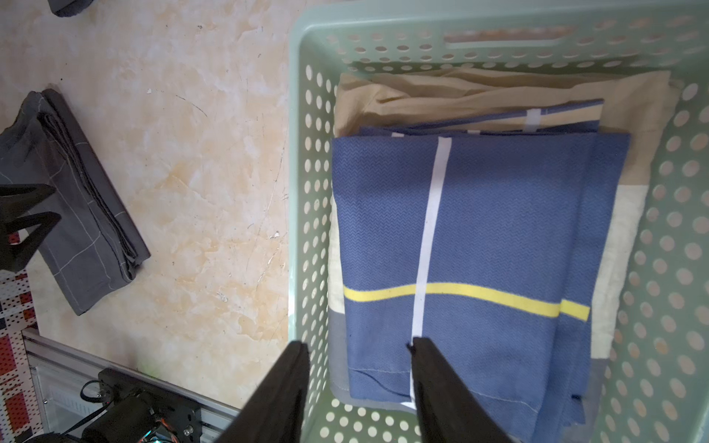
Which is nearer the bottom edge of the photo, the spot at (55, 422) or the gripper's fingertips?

the spot at (55, 422)

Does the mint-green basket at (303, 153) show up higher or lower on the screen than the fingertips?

higher

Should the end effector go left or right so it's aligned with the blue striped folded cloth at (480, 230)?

right

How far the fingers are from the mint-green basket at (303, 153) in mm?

129

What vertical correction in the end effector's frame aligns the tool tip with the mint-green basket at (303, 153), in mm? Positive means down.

-48

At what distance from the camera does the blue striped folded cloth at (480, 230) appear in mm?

169

